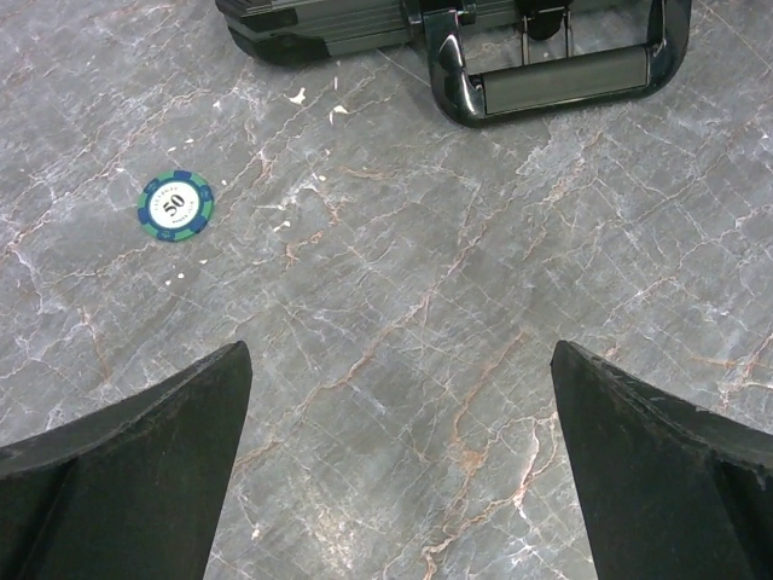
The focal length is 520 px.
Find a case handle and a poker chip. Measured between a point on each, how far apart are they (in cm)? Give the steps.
Case handle: pixel (622, 73), depth ~ 27.2 cm
Poker chip: pixel (176, 199), depth ~ 27.7 cm
Offset in the image plane ~ 24.4 cm
Depth offset = 27.7 - 27.2 = 0.5 cm
Straight-line distance = sqrt(offset in the image plane**2 + depth offset**2) = sqrt(24.4**2 + 0.5**2) = 24.4 cm
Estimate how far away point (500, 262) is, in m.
0.270
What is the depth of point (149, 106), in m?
0.293
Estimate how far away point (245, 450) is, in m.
0.250
